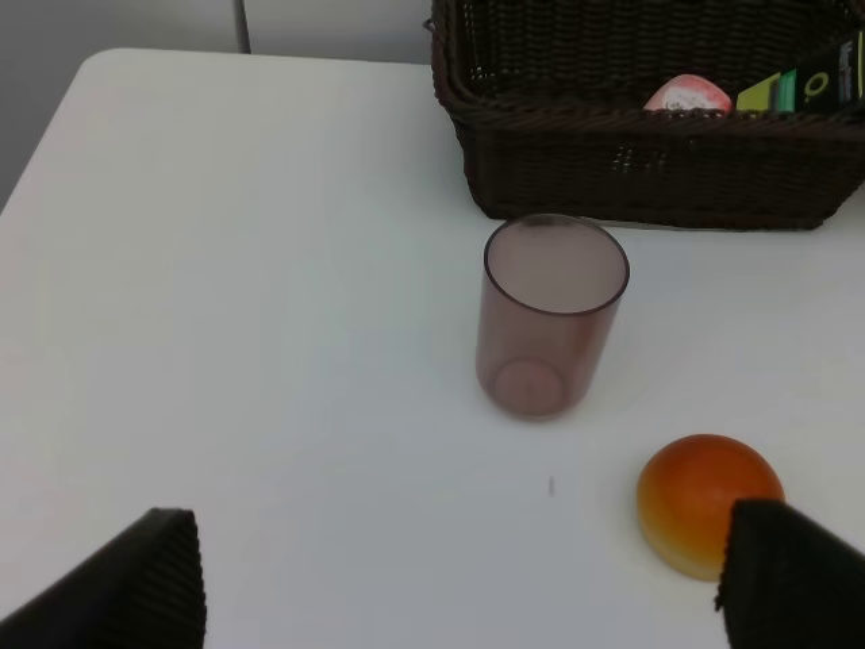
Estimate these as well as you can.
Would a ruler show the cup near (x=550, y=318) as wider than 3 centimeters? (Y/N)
Y.

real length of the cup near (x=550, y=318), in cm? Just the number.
11.1

